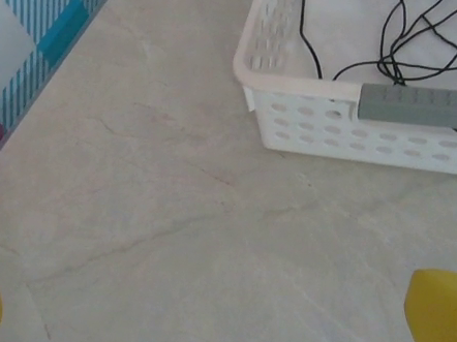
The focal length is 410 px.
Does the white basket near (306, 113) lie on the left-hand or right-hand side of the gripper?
Right
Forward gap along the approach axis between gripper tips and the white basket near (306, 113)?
About 13.3 cm
